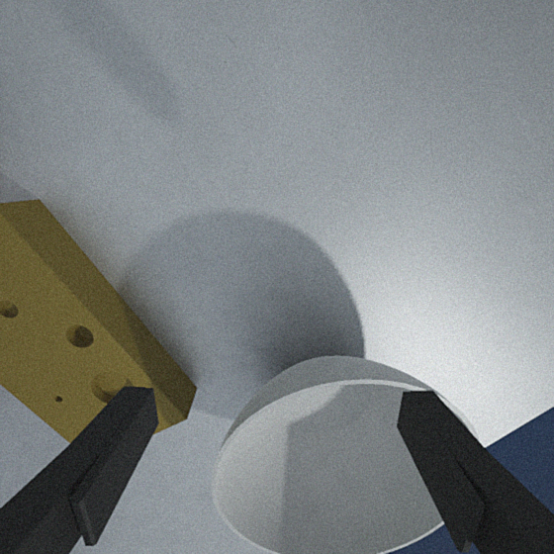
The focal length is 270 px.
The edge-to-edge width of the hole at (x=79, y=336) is 0.014m.
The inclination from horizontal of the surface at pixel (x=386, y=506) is 65 degrees.
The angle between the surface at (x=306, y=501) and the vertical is 29 degrees.
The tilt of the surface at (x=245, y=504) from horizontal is 70 degrees.
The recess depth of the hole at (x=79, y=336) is 0.008m.
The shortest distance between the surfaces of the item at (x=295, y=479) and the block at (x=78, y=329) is 0.034m.
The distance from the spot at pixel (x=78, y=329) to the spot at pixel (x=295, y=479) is 0.168m.
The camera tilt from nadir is 21 degrees.
